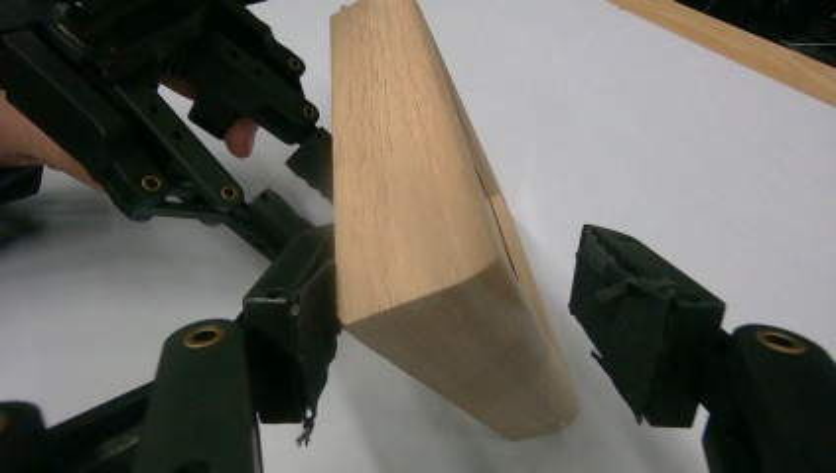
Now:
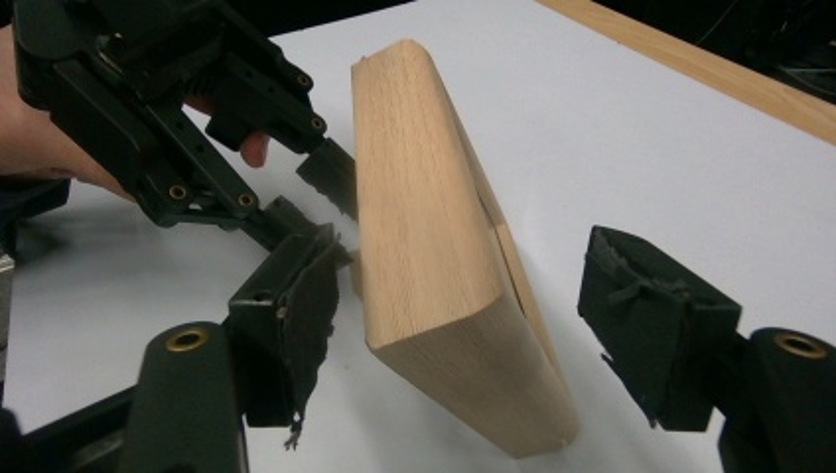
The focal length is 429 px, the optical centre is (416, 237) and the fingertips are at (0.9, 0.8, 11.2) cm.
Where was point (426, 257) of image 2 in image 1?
[408, 218]
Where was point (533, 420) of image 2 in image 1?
[530, 402]
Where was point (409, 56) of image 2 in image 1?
[393, 2]
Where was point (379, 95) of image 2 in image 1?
[360, 44]
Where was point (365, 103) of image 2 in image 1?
[344, 53]
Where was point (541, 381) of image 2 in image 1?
[538, 359]
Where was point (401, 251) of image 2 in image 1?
[379, 212]
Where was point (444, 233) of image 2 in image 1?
[429, 191]
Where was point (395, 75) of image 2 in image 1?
[377, 23]
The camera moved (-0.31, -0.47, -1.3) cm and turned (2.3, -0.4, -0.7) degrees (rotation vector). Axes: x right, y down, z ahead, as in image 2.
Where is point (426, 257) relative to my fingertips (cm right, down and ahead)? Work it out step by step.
In image 1: (408, 218)
Lens distortion: small
Without the rotation = (408, 218) rotated by (-2.3, 0.4, 0.7) degrees = (411, 235)
Disparity in y = 235 - 257 = -22 px
Pixels from centre = 235 - 237 = -2 px
Depth = (focal length * move down - pixels from centre * move ahead) / disparity = (429 * (-0.47) - (-2) * (-1.3)) / (-22) = (-201.63 - 2.6) / (-22) = -204.23 / (-22) = 9.3 cm
Right of the camera = (x - centre x) * depth / focal length = (426 - 416) * 9.3 / 429 = 0.2 cm
Down from the camera = (y - centre y) * depth / focal length = (257 - 237) * 9.3 / 429 = 0.4 cm
From the fingertips = (right, down, depth) - fingertips = (0.2, 0.4, 9.3) - (0.9, 0.8, 11.2) = (-0.7, -0.4, -1.9) cm
Would the fingertips close on that exact spot? yes
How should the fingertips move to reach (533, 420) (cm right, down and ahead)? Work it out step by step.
In image 1: (530, 402)
Lens distortion: small
Without the rotation = (530, 402) rotated by (-2.3, 0.4, 0.7) degrees = (533, 424)
Disparity in y = 424 - 420 = 4 px, too small to triangulate
Depth: about 13.5 cm
Right of the camera = (x - centre x) * depth / focal length = (533 - 416) * 13.5 / 429 = 3.7 cm
Down from the camera = (y - centre y) * depth / focal length = (420 - 237) * 13.5 / 429 = 5.8 cm
From the fingertips = (right, down, depth) - fingertips = (3.7, 5.8, 13.5) - (0.9, 0.8, 11.2) = (2.8, 5.0, 2.3) cm
Would the fingertips close on that exact spot? no
